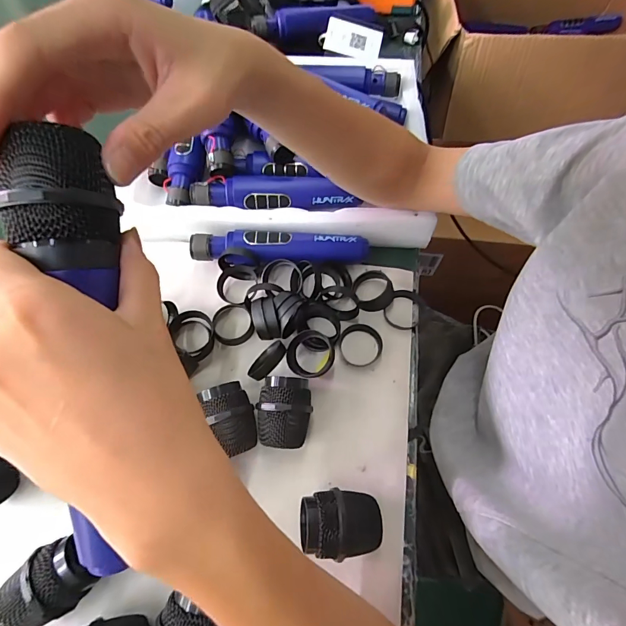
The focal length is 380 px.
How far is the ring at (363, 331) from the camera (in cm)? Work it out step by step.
Endpoints: (337, 345), (383, 345)
Real size ≈ 4.6 cm
Size in the image = 383 − 337 = 46 px
Distance from the camera = focal length × real size ÷ size in the image = 380 × 4.6 ÷ 46 = 38.0 cm
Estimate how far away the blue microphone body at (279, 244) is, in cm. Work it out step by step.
Endpoints: (188, 245), (370, 246)
Real size ≈ 19.8 cm
Size in the image = √((370 − 188)² + (246 − 245)²) = 182 px
Distance from the camera = focal length × real size ÷ size in the image = 380 × 19.8 ÷ 182 = 41.3 cm
